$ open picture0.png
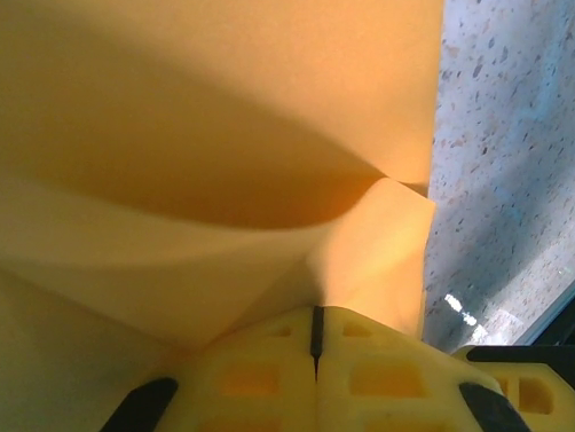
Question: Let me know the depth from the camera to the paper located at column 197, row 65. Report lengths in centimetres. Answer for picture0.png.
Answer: 5.1

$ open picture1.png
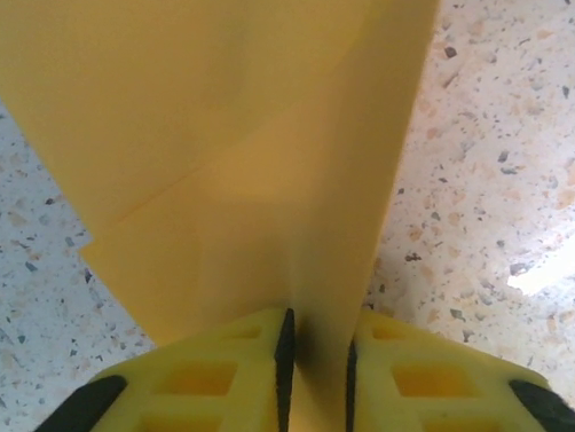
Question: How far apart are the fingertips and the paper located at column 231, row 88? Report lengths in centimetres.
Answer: 5.3

